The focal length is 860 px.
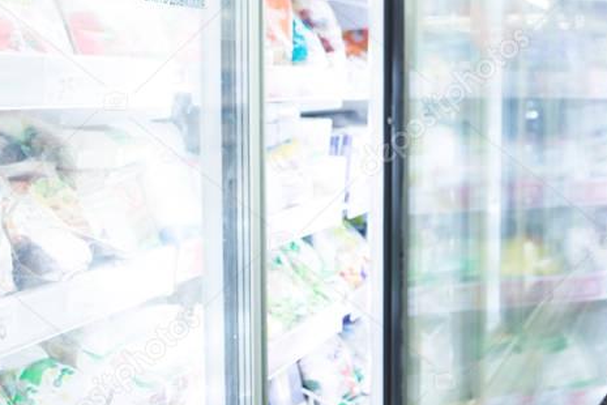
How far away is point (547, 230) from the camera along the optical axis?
8.95 feet

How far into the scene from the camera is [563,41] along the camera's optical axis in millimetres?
2521

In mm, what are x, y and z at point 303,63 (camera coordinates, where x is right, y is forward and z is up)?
(2, 2311, 376)

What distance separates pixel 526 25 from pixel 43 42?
1.55 m

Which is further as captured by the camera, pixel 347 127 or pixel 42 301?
pixel 347 127

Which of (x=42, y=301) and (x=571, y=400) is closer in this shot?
(x=42, y=301)

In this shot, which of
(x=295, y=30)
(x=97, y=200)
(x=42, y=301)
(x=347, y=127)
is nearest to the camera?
(x=42, y=301)

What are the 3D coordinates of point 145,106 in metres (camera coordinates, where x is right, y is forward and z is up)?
(-0.29, 1.60, 0.18)

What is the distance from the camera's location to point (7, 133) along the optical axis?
158 centimetres

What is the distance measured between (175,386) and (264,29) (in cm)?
72

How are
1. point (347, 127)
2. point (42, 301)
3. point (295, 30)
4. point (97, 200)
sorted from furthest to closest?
point (347, 127) → point (295, 30) → point (97, 200) → point (42, 301)

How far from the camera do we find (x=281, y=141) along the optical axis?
2388 millimetres

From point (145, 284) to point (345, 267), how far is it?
45.2 inches

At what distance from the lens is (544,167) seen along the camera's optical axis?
2673 millimetres

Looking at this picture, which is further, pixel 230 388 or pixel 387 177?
pixel 387 177

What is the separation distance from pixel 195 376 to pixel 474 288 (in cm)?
122

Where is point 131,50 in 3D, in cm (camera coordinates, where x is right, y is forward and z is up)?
(-31, 158, 28)

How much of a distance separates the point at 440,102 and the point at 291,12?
0.53 meters

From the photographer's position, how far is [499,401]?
2.74m

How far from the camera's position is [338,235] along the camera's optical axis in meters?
2.69

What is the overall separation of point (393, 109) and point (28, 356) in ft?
4.09

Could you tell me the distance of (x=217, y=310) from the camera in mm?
1749

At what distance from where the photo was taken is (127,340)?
5.53ft
